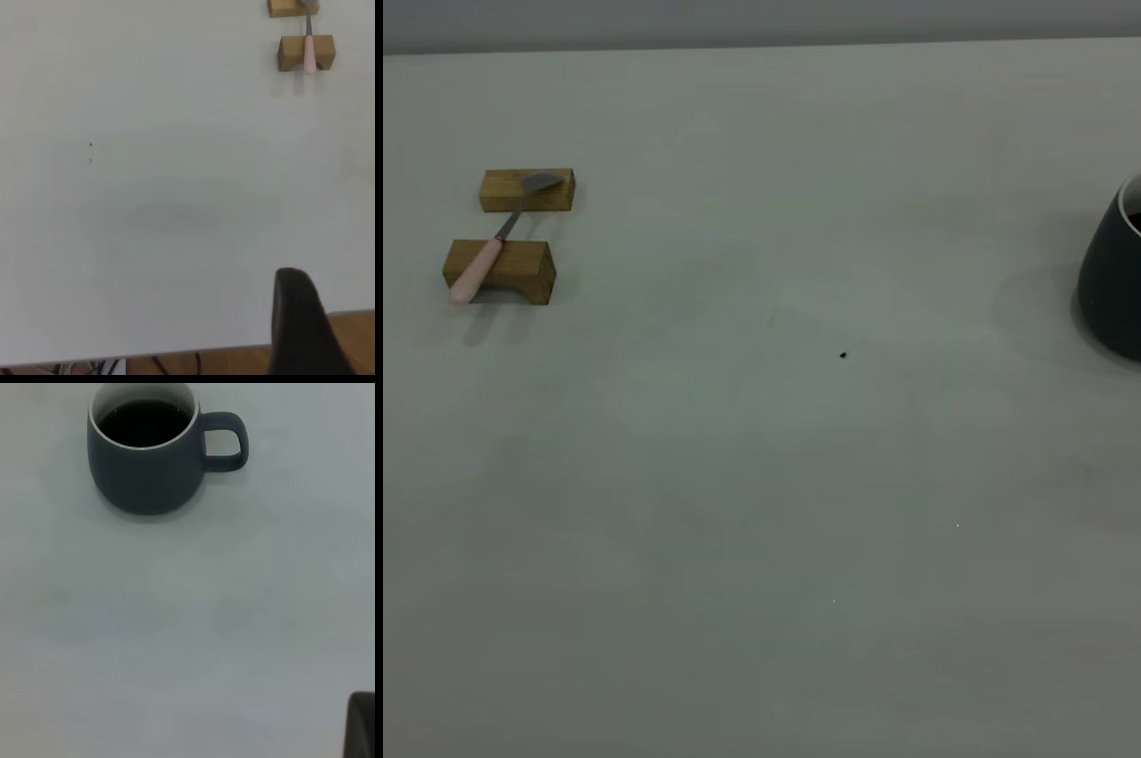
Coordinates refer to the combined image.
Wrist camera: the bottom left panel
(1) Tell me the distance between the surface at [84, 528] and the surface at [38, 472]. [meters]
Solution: 0.071 meters
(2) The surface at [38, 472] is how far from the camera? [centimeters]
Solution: 58.5 centimeters
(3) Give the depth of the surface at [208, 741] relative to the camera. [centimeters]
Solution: 48.1 centimeters
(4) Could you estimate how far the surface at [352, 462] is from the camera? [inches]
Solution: 23.9 inches
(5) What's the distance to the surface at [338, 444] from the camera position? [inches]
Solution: 24.3 inches
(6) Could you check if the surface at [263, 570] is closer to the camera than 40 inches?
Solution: yes
